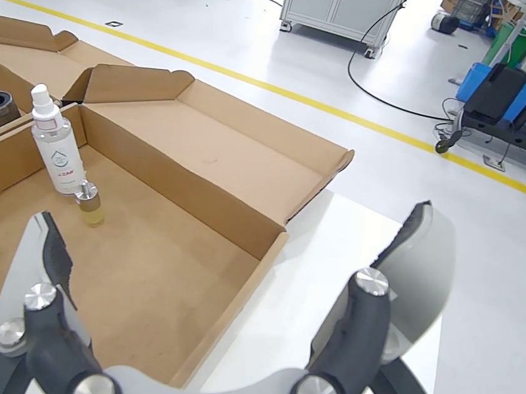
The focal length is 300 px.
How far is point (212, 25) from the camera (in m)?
2.70
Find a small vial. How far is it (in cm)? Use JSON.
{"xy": [88, 199], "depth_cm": 33.1}
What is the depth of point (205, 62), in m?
2.12
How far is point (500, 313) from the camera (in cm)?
103.5
